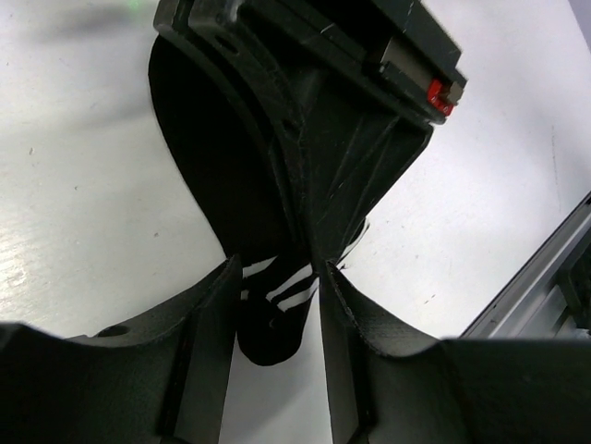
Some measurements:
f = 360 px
(1) The spot at (148, 172) is how far from the camera? Tell me briefly.
Solution: Its depth is about 15.6 centimeters.
(2) How much more distant from the viewpoint is the spot at (568, 281) than the spot at (393, 166)? Tell me briefly.
Solution: It's 15.7 centimeters farther away.
(3) How far off is the spot at (568, 281) from the spot at (274, 82)? Tell me briefly.
Solution: 33.4 centimeters
(4) In this picture, how far from the camera is the spot at (274, 82)? Tell me briefly.
Solution: Around 10.4 centimeters.
